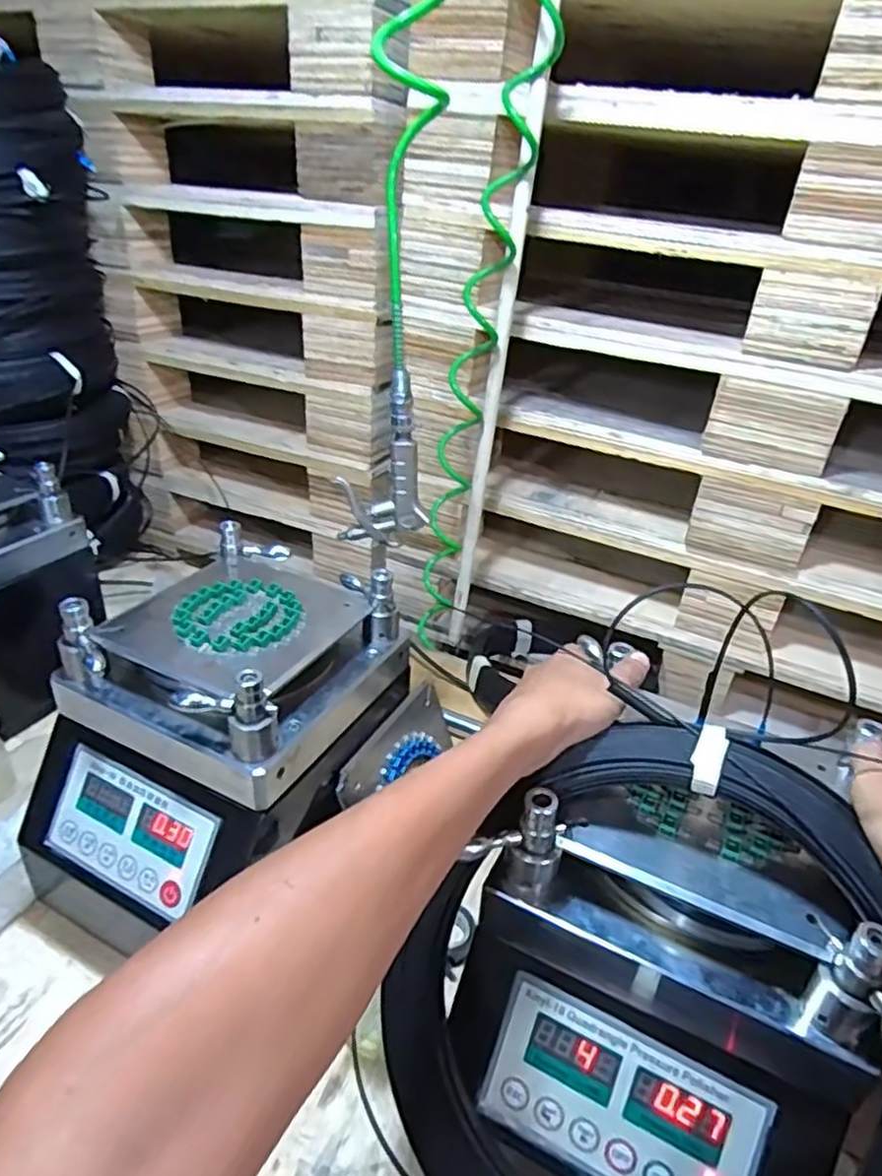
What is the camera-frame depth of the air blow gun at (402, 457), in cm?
68.3
